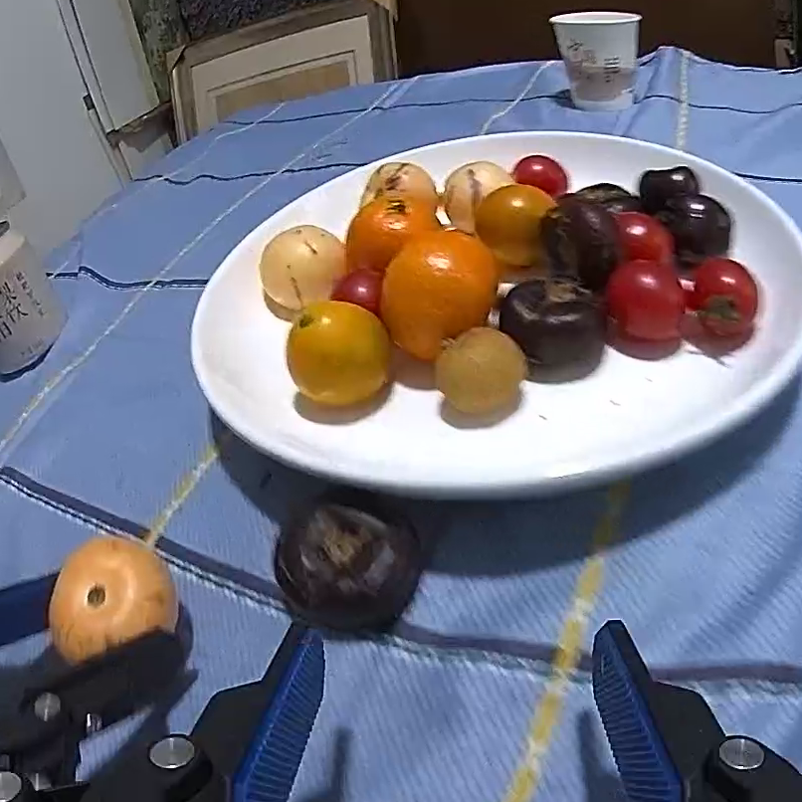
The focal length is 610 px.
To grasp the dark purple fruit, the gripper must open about 4 cm.
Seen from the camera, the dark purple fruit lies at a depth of 17 cm.
